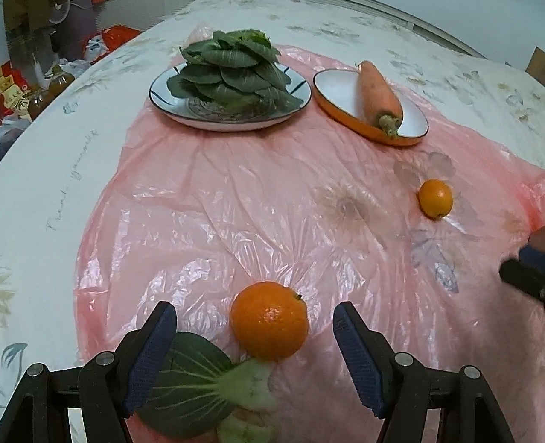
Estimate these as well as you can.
Prompt: Check if the spot at pixel x=287, y=421 is closer to camera than the spot at pixel x=351, y=145. Format: JSON
Response: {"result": true}

Prompt: Estimate the true distance between the spot at pixel x=281, y=116 and the spot at pixel x=287, y=421. In mm, please. Format: JSON
Response: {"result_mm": 250}

Prompt: Could you check which is nearer to the camera, the spot at pixel x=262, y=294 or the spot at pixel x=374, y=163? Format: JSON
Response: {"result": "spot at pixel x=262, y=294"}

Prompt: Depth estimate for the spot at pixel x=305, y=132, please. In mm, please. Format: JSON
Response: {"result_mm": 258}

